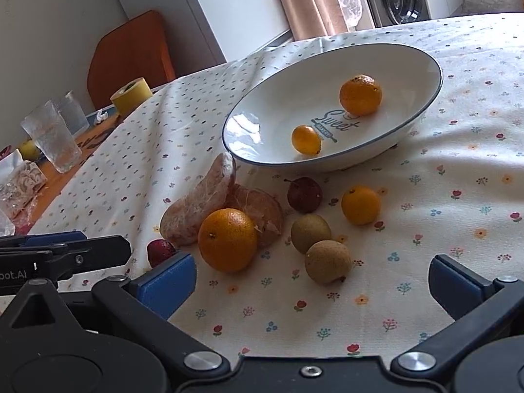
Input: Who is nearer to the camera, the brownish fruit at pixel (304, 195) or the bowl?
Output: the brownish fruit
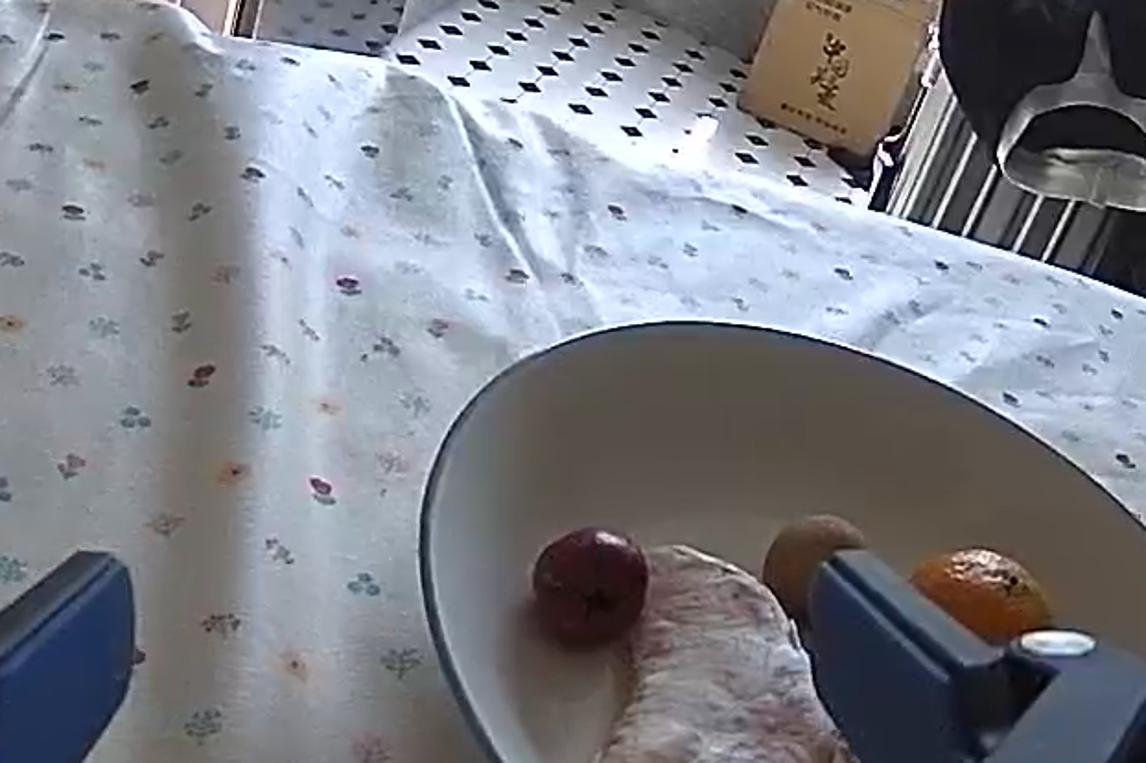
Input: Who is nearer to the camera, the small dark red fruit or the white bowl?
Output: the small dark red fruit
